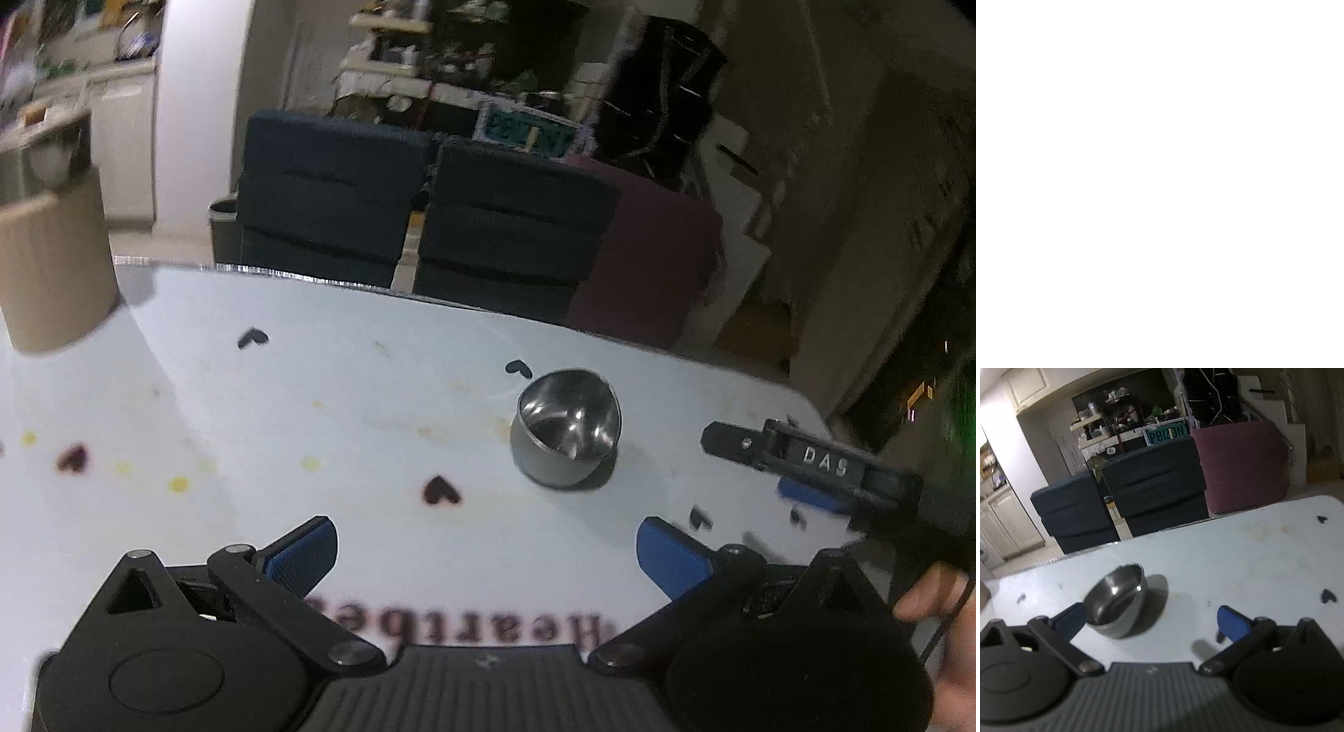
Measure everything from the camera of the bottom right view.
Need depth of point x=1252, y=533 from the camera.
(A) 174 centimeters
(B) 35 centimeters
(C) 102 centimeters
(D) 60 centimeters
B

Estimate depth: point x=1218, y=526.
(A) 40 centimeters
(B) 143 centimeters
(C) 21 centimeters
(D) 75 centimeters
A

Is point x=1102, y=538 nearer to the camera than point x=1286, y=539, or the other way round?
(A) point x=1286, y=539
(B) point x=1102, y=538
A

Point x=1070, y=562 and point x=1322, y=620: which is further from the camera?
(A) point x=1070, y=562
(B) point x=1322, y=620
A

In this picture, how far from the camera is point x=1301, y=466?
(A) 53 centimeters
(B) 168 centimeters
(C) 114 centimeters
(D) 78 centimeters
B

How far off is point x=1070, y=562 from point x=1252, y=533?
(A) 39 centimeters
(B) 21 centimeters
A

